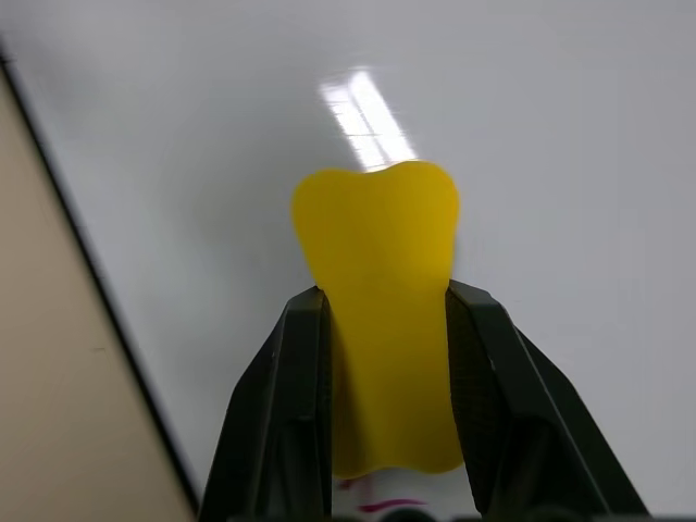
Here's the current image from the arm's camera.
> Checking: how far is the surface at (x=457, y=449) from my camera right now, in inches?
Maybe 3.5 in.
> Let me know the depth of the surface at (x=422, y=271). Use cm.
Approximately 9.1 cm.
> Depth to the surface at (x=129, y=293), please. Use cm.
It's about 12.8 cm away.
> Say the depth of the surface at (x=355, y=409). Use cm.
Somewhere near 8.8 cm.
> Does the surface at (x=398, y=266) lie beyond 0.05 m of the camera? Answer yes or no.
yes
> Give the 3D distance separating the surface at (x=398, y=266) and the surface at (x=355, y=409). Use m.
Approximately 0.031 m.
